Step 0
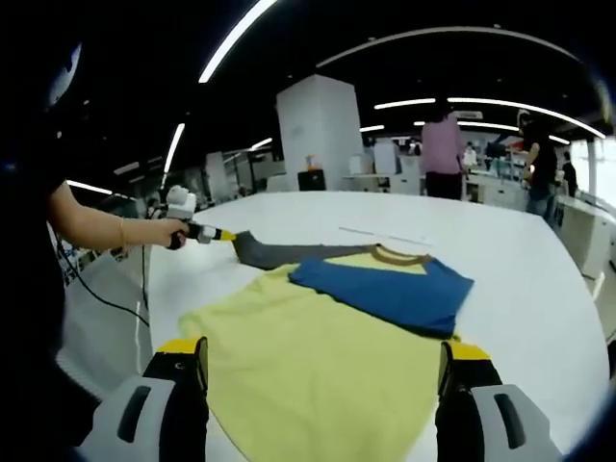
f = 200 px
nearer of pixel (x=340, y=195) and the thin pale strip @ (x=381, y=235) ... the thin pale strip @ (x=381, y=235)
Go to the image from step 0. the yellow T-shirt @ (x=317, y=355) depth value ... 0.217 m
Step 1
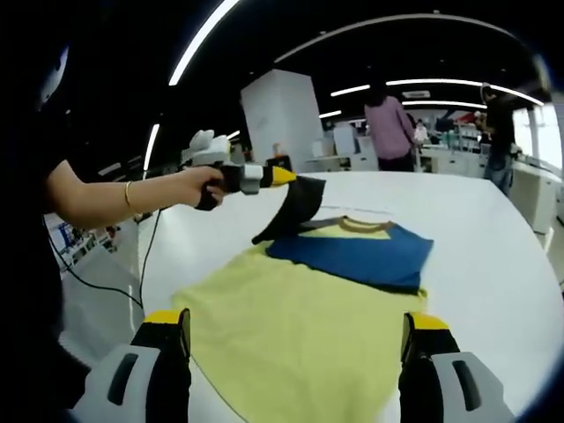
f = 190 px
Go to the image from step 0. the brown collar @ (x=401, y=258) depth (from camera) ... 0.395 m
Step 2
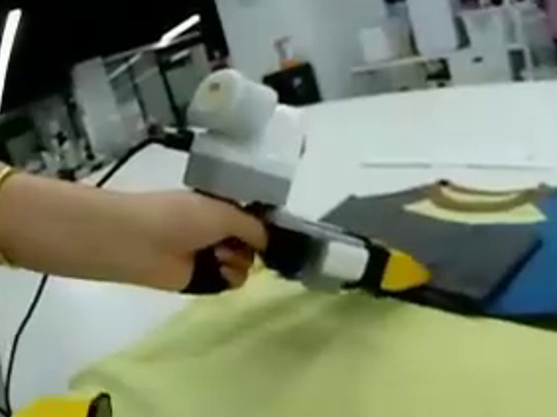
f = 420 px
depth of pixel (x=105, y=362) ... 0.336 m
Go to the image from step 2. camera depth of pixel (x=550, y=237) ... 0.288 m
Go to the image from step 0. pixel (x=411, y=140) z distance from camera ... 4.206 m
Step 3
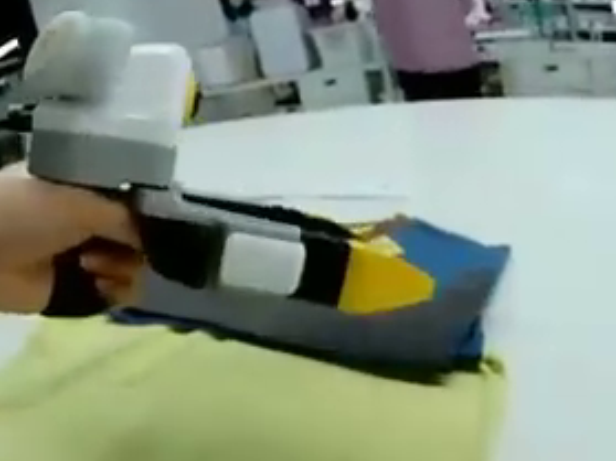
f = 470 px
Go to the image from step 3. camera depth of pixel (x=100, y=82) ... 0.165 m
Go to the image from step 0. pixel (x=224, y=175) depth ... 4.807 m
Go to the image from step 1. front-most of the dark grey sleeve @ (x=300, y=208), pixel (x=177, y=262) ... the dark grey sleeve @ (x=300, y=208)
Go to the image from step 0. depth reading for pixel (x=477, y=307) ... 0.229 m
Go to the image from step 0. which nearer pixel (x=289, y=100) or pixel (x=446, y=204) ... pixel (x=446, y=204)
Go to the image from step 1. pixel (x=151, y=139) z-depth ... 3.286 m
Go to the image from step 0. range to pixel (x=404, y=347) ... 0.204 m
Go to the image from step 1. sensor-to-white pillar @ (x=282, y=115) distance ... 2.687 m
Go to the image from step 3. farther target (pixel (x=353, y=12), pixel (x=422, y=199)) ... pixel (x=353, y=12)
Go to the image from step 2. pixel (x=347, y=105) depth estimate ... 1.249 m
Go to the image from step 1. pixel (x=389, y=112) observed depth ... 1.391 m
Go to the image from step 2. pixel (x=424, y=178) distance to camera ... 0.513 m
